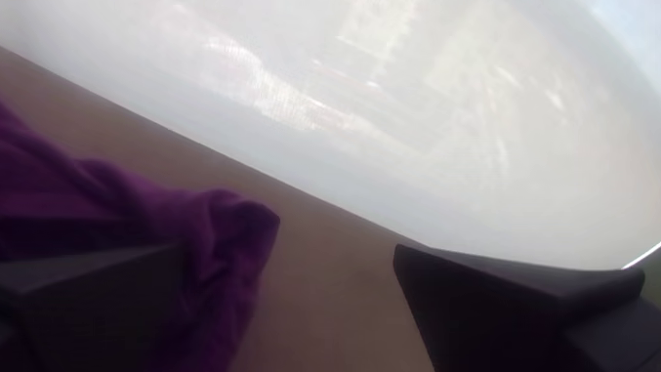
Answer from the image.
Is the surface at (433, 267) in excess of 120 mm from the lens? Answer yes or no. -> No.
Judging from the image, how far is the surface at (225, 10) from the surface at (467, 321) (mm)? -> Between the surface at (225, 10) and the surface at (467, 321), the distance is 425 mm.
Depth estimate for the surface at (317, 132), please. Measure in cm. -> The range from the camera to the surface at (317, 132) is 47.9 cm.
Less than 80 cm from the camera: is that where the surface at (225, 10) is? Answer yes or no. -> Yes.
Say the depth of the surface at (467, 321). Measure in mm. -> The surface at (467, 321) is at a depth of 70 mm.
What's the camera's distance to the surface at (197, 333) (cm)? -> Measured from the camera, the surface at (197, 333) is 13.1 cm away.
